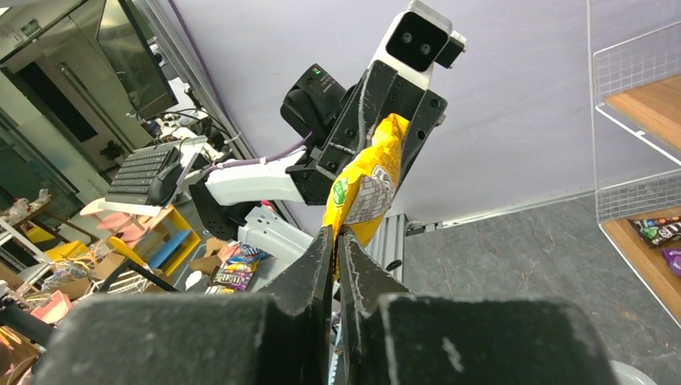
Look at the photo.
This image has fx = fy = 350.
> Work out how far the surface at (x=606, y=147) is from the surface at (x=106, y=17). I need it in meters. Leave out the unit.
1.016
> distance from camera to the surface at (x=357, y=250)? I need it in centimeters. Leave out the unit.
11.0
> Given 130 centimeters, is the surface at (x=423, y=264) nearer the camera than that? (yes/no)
Yes.
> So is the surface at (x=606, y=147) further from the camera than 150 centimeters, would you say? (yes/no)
No.
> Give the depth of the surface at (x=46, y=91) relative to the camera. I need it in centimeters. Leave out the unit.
434.2
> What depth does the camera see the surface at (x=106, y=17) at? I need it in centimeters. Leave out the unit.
66.1
